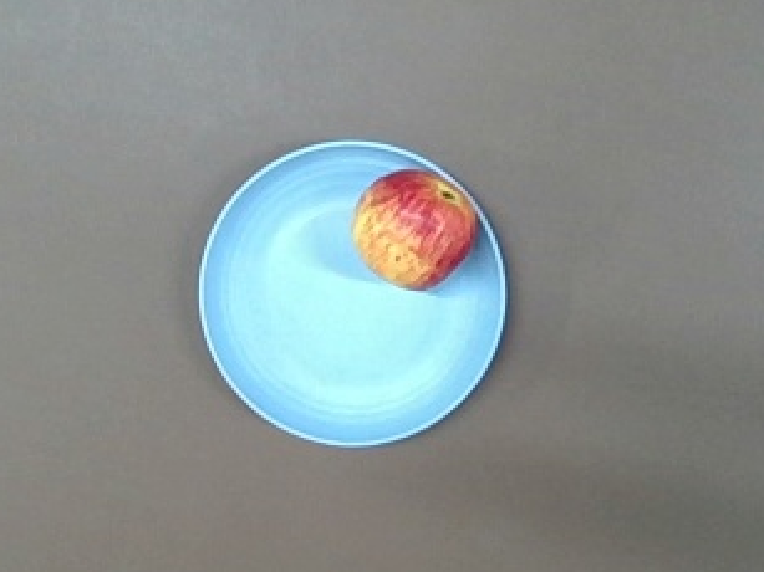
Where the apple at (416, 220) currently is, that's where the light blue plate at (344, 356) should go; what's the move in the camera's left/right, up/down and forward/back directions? right: 0.041 meters; up: 0.084 meters; back: 0.086 meters
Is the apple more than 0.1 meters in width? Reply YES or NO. NO
